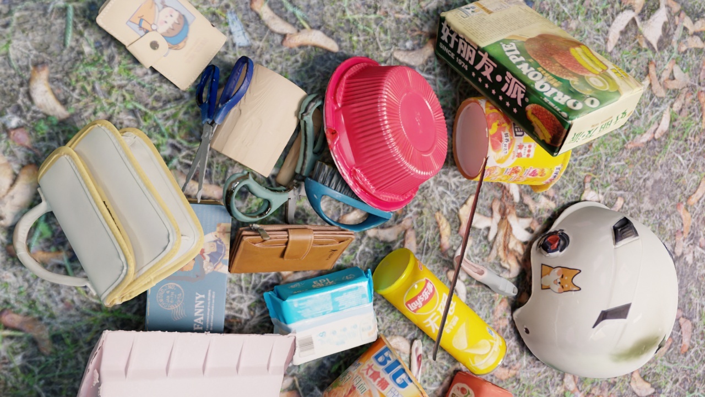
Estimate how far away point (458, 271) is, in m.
0.668
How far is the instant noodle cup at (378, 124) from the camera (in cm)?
60.3
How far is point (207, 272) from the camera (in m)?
0.545
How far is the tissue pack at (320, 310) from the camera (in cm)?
63.6
